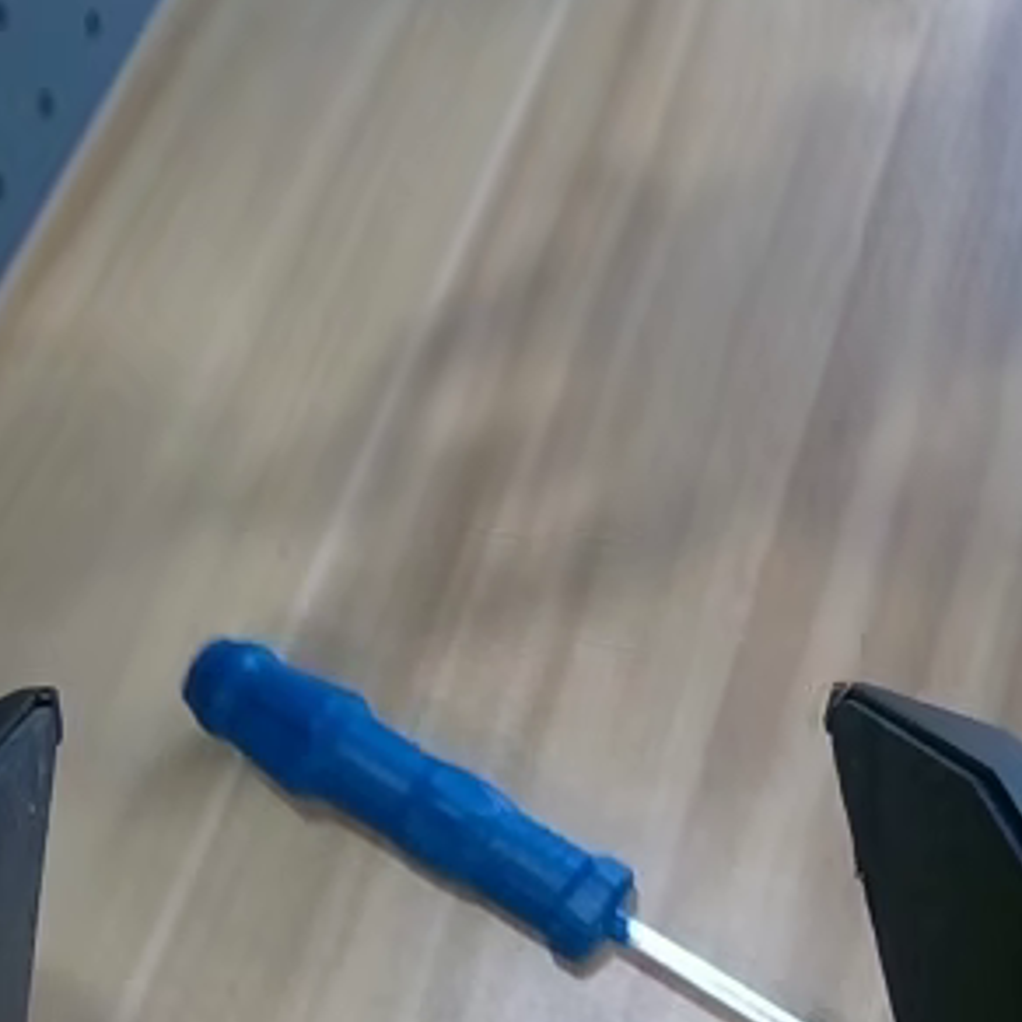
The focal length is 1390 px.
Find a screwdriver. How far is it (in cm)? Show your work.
Position in the image: (299, 726)
Endpoints: (543, 939), (595, 855)
Apparent span = sqrt((595 - 543)**2 + (939 - 855)**2) = 99 px
Actual span ~ 1.6 cm
Distance from the camera = focal length * actual span / apparent span = 1390 * 1.6 / 99 = 22.5 cm
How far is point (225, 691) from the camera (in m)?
0.24
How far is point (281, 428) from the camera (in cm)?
28.2
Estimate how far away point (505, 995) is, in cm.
23.3
